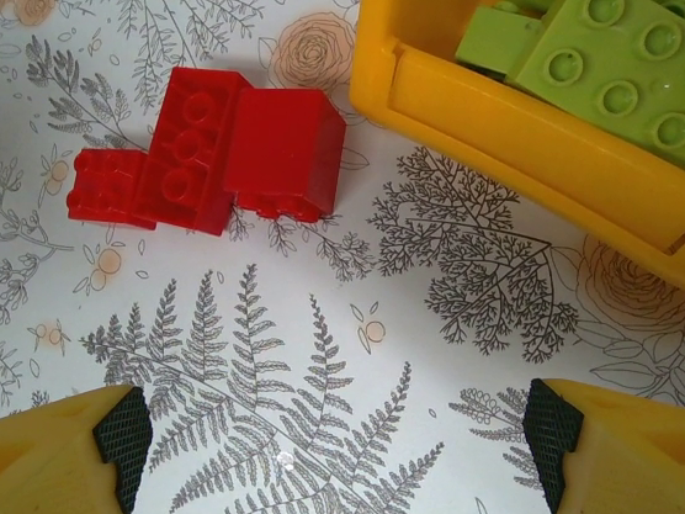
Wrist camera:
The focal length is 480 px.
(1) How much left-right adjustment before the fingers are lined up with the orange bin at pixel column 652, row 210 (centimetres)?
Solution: 8.0 cm to the right
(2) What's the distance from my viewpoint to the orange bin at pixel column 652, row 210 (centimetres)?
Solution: 12.0 cm
